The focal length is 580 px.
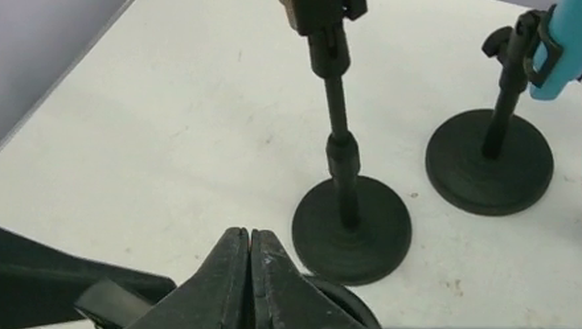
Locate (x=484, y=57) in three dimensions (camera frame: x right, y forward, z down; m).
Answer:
(0.210, 0.638, -0.117)

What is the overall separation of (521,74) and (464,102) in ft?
0.543

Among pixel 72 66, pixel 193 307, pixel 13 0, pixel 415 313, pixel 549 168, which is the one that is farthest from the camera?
pixel 72 66

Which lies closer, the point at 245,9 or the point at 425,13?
the point at 425,13

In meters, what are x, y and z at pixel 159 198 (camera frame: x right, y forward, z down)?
(-0.138, 0.594, 0.036)

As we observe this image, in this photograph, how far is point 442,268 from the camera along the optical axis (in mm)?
515

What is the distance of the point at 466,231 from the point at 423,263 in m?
0.050

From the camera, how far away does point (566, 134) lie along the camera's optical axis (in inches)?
22.51

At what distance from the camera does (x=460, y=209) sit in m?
0.543

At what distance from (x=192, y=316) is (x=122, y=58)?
2.218 ft

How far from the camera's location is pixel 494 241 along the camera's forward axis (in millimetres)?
523

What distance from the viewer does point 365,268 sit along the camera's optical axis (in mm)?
512

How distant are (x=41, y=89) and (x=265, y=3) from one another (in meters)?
0.316

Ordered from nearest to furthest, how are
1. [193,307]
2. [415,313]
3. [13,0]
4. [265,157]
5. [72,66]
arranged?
[193,307] → [415,313] → [265,157] → [13,0] → [72,66]

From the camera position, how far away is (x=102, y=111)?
0.670 meters

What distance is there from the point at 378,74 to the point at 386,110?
0.165ft

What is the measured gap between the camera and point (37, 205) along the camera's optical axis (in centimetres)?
60.9

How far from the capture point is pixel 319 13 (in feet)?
0.971

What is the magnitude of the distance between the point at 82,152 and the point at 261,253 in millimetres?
571

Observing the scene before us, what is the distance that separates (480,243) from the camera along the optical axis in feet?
1.714

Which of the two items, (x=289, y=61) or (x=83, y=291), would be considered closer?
(x=83, y=291)

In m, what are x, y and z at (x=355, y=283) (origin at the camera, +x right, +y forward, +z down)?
(0.056, 0.515, 0.106)

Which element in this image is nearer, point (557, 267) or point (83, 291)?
point (83, 291)
